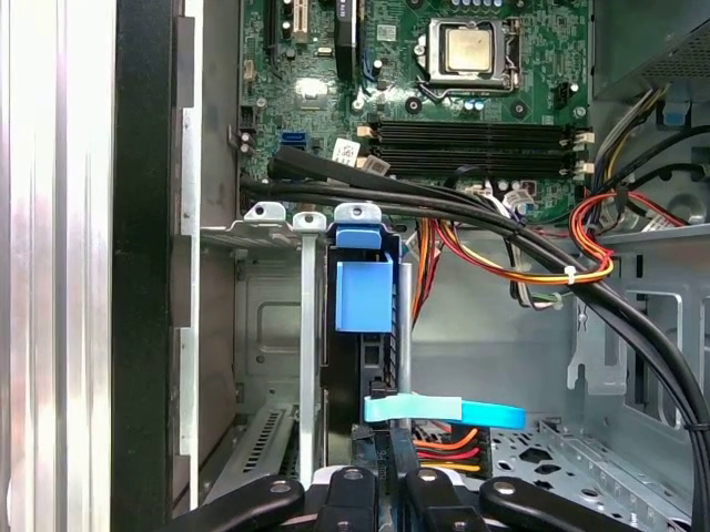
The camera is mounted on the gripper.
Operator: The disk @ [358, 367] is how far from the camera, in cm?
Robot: 16.8 centimeters
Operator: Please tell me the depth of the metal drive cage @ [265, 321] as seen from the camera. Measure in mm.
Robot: 316 millimeters
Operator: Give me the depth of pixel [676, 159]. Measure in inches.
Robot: 12.7 inches
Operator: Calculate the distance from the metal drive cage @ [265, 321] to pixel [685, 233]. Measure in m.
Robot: 0.256 meters
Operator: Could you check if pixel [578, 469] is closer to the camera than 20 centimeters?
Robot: No
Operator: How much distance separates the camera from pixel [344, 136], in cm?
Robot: 30.4 centimeters
